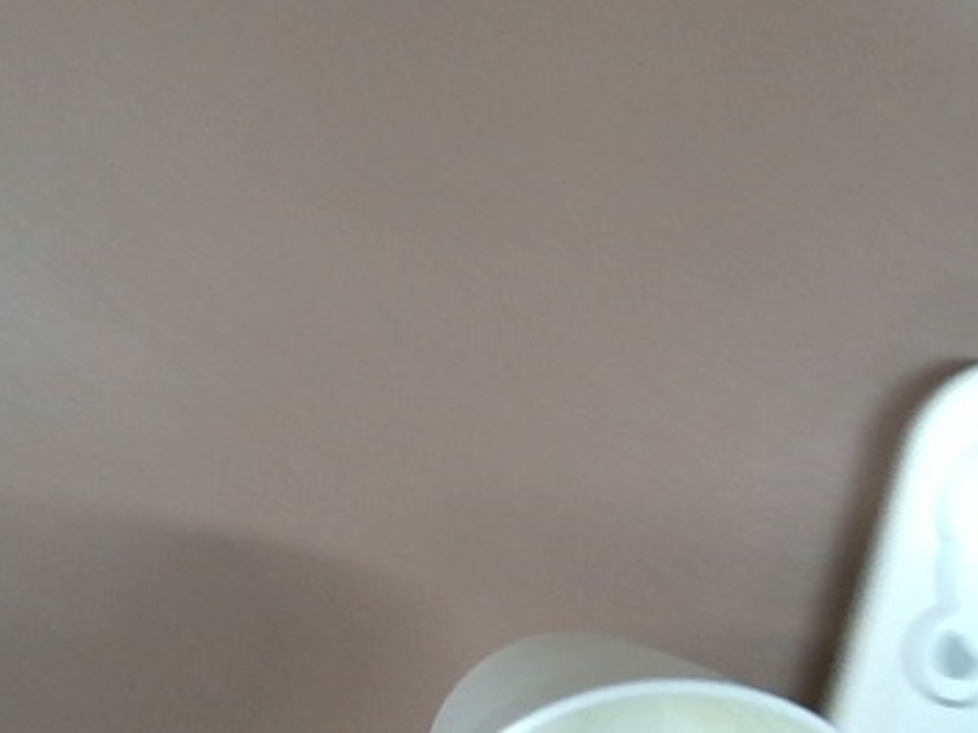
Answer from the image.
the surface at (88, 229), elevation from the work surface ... 0.000 m.
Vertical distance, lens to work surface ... 0.308 m.
